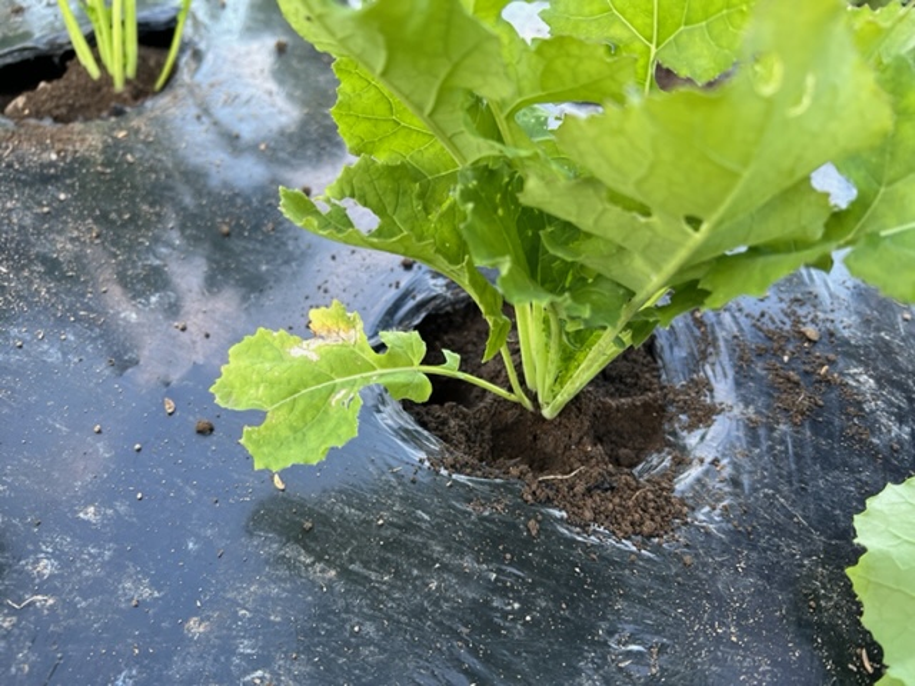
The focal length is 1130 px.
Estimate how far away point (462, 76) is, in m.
0.267
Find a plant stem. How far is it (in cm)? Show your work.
Location: (619, 330)
Endpoints: (546, 418), (722, 210)
Size in the image = √((722 − 546)² + (418 − 210)²) = 272 px
True size ≈ 7.8 cm
Distance from the camera = focal length × true size / size in the image = 1130 × 7.8 / 272 = 32.4 cm
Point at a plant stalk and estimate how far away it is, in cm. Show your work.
Location: (472, 380)
Endpoints: (411, 368), (529, 400)
Size in the image = √((529 − 411)² + (400 − 368)²) = 122 px
True size ≈ 3.9 cm
Distance from the camera = focal length × true size / size in the image = 1130 × 3.9 / 122 = 36.1 cm
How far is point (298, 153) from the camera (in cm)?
46.1
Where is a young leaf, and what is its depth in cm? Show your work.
Location: (316, 383)
Endpoints: (225, 406), (451, 355)
Size in the image = √((451 − 225)² + (406 − 355)²) = 232 px
True size ≈ 6.8 cm
Distance from the camera = focal length × true size / size in the image = 1130 × 6.8 / 232 = 33.1 cm
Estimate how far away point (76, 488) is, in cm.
34.7
